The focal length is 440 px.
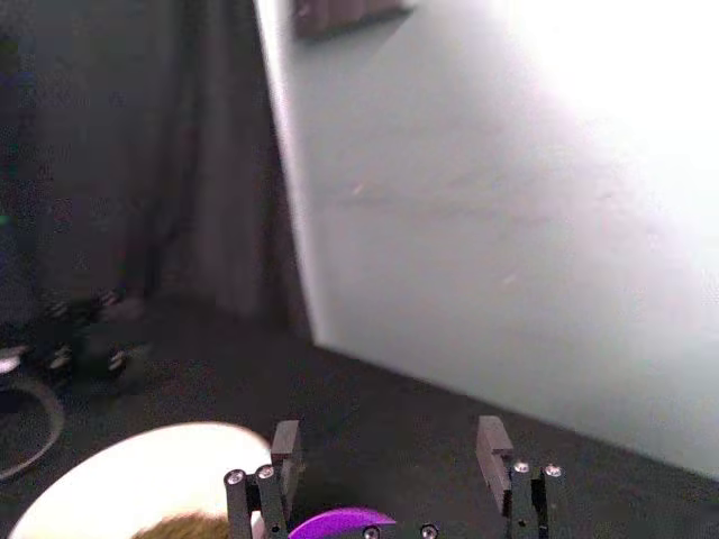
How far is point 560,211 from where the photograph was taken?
637mm

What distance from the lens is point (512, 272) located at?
0.71m

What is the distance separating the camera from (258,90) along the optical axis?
2.901ft

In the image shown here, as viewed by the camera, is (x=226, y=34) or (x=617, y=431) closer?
(x=617, y=431)

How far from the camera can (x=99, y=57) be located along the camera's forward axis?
748mm

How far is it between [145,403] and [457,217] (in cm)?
53.7

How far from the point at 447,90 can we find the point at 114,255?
0.67 meters

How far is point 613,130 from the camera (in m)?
0.57

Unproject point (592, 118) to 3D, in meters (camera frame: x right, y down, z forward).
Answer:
(0.311, -0.202, 0.583)

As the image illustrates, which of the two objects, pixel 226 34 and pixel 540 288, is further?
pixel 226 34

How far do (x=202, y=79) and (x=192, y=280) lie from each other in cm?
40.7

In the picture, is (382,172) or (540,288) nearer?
(540,288)

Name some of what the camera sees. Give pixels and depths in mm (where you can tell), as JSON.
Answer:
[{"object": "cup", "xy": [338, 523]}, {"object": "bowl", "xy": [125, 472], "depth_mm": 289}]

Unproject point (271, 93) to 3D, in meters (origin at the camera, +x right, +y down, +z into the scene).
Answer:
(-0.173, -0.350, 0.874)

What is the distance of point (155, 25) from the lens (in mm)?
797

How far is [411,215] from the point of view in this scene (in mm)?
808

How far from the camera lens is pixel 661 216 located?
55.8 cm

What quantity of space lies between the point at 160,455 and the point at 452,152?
0.61 meters
